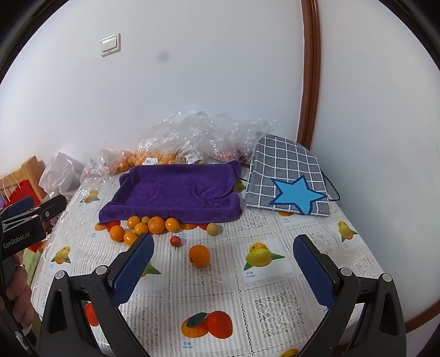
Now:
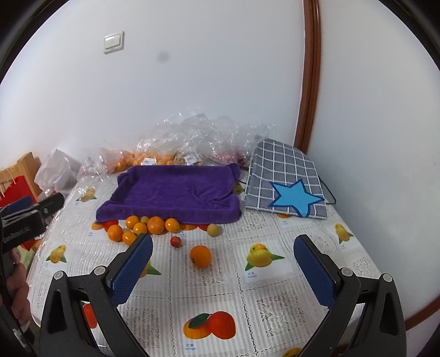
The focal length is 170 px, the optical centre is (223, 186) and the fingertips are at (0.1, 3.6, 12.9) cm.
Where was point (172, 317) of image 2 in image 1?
[170, 315]
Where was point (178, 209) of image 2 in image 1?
[178, 209]
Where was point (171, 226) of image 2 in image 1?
[171, 226]
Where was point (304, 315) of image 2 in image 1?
[302, 315]
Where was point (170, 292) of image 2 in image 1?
[169, 291]
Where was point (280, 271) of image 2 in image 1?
[279, 271]
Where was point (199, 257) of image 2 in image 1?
[197, 257]
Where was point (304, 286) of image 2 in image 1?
[303, 286]
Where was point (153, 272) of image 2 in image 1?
[153, 272]
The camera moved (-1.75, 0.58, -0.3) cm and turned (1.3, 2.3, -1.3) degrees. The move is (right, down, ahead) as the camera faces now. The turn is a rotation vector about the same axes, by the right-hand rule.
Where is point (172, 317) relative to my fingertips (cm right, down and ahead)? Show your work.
Match in image 1: (170, 315)
Lens distortion: too large to triangulate
Depth ≈ 20.7 cm
Right of the camera ≈ -8.4 cm
Down from the camera ≈ 21.4 cm
Offset = (right, down, depth) - fingertips = (-8.4, 21.4, 20.7) - (0.1, 3.6, 12.9) = (-8.5, 17.8, 7.8) cm
Would closing now pinch that exact spot? no
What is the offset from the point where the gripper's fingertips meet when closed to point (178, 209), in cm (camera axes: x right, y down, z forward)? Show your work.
Match in image 1: (178, 209)
Lens distortion: small
With the camera's turn undone = (178, 209) rotated by (-1.3, -2.3, 1.3) degrees = (170, 212)
Parallax in x = 170 - 178 = -8 px, too small to triangulate
Depth ≈ 37.3 cm
Right of the camera ≈ -10.2 cm
Down from the camera ≈ 5.1 cm
Offset = (right, down, depth) - fingertips = (-10.2, 5.1, 37.3) - (0.1, 3.6, 12.9) = (-10.3, 1.5, 24.4) cm
Would closing now pinch that exact spot? no
